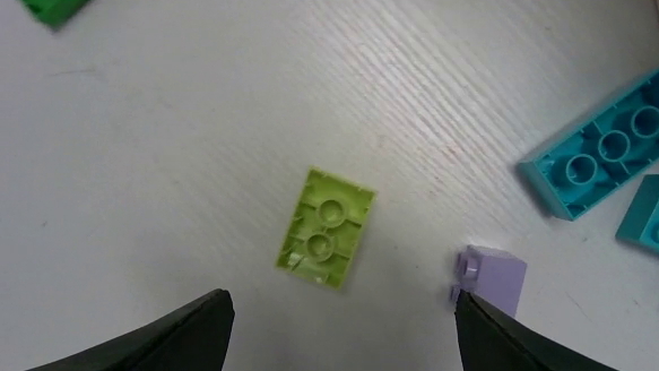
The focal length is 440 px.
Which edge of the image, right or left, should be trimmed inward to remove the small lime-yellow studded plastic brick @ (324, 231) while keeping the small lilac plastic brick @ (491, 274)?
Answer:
left
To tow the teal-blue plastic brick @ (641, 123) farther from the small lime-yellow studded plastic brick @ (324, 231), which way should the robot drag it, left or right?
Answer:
right
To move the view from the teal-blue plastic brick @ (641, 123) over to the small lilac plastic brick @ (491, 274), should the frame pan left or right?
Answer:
left
